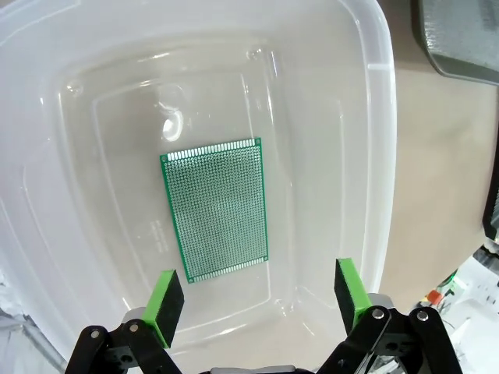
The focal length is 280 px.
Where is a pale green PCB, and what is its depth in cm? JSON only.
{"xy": [215, 190], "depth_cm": 22.5}
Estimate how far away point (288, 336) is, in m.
0.332
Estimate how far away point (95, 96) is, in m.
0.167
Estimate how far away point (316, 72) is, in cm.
18.1
